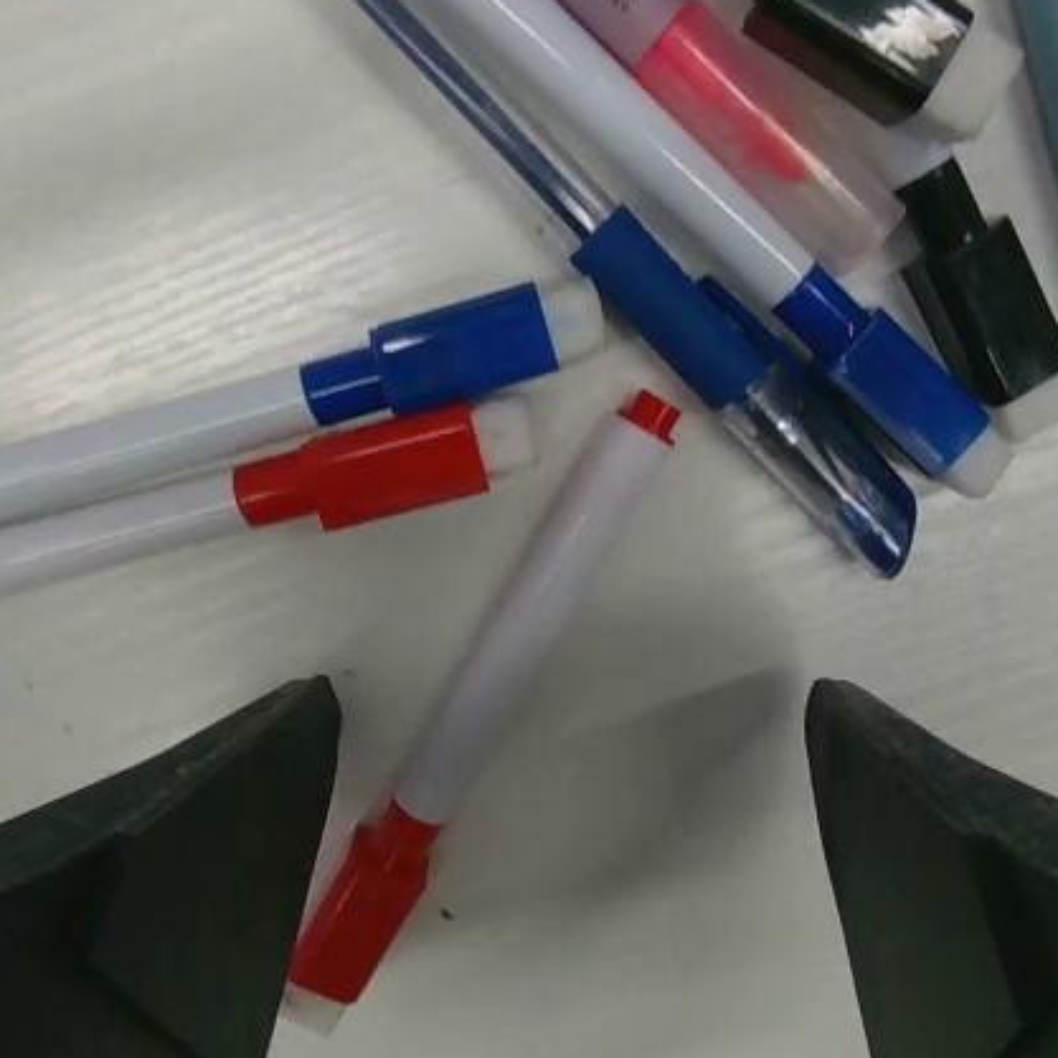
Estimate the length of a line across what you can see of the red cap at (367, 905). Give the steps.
True size ≈ 1.3 cm
Opposite edges: (330, 886), (402, 923)
Size in the image = √((402 − 330)² + (923 − 886)²) = 81 px
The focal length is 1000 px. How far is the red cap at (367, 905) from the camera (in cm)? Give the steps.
Distance from the camera = focal length × true size / size in the image = 1000 × 1.3 / 81 = 16.0 cm
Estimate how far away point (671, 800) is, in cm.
16.2
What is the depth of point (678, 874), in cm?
16.6
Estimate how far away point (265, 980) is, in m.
0.121
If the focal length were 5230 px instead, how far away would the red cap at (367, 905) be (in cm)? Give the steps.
Distance from the camera = focal length × true size / size in the image = 5230 × 1.3 / 81 = 83.9 cm
